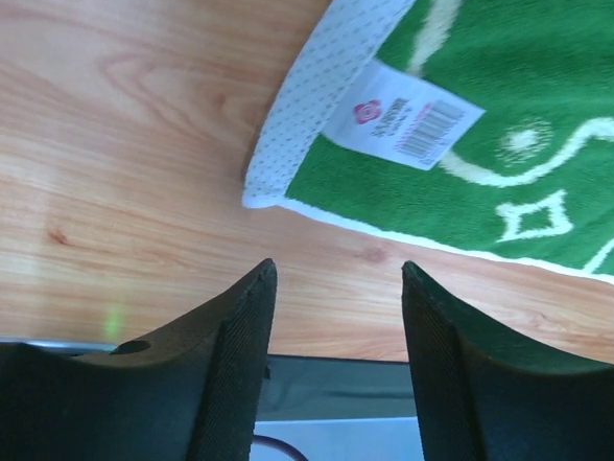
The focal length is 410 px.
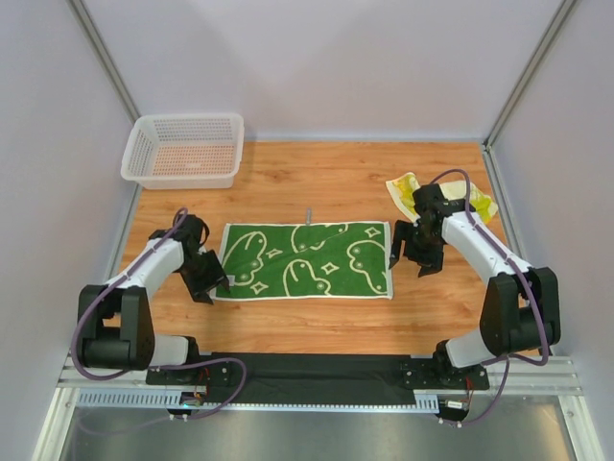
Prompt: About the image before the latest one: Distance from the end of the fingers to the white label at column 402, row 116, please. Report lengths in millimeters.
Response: 58

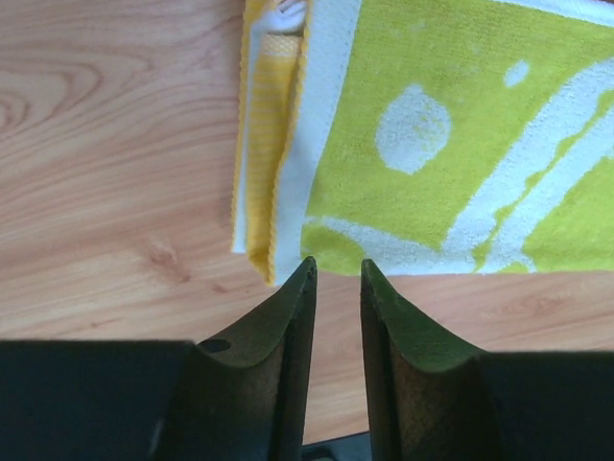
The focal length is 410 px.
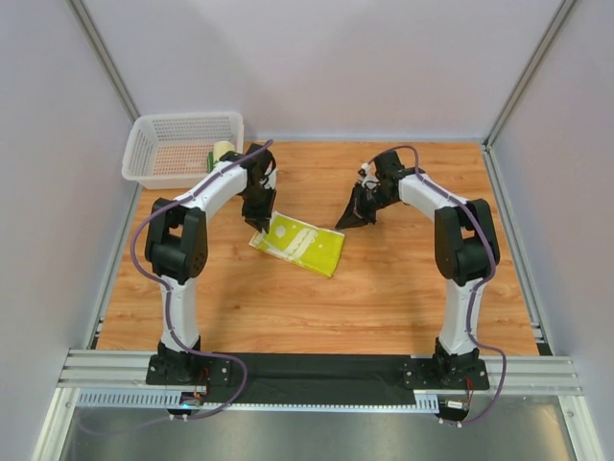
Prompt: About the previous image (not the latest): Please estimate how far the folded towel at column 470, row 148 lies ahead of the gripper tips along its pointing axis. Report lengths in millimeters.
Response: 50

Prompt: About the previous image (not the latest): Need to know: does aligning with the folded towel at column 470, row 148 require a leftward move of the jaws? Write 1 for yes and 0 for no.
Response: 0

